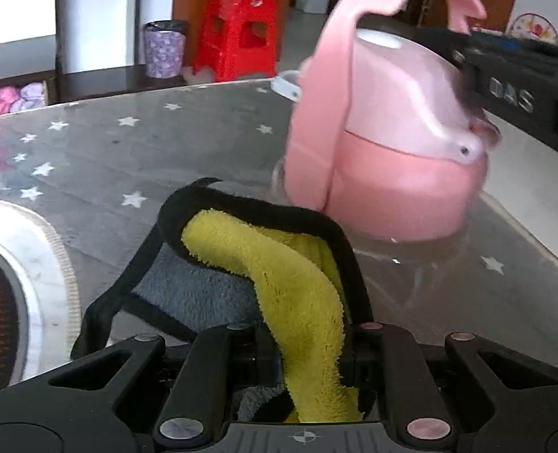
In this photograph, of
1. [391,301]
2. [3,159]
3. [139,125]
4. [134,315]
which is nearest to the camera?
[134,315]

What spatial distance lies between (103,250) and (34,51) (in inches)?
75.33

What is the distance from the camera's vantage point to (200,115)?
1.659 feet

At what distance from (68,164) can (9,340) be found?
0.21 m

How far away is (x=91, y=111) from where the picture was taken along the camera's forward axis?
0.48 metres

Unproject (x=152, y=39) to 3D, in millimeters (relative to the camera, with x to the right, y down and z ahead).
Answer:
(-646, -921, 1877)

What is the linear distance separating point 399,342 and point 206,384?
4.4 cm

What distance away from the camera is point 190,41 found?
2.14m

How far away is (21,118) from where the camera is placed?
454mm

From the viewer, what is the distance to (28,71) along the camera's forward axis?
1.49m

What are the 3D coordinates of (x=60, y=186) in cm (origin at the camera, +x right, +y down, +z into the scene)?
(-21.2, -3.7, 36.7)

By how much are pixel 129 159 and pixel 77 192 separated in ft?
0.24

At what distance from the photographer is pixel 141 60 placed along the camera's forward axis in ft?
6.60

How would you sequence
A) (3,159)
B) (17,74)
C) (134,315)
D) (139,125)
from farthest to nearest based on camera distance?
(17,74) > (139,125) > (3,159) > (134,315)

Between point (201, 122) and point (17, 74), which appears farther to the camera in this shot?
point (17, 74)

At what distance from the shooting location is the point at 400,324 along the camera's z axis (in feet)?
0.98

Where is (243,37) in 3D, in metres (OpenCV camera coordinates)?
(-0.200, -0.991, 2.046)

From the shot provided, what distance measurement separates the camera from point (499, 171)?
2.03 metres

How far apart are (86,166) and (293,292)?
14.23 inches

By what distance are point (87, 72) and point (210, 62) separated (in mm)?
681

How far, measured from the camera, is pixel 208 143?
45.6 cm

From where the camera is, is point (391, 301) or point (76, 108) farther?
point (76, 108)

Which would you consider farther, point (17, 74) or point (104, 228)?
point (17, 74)
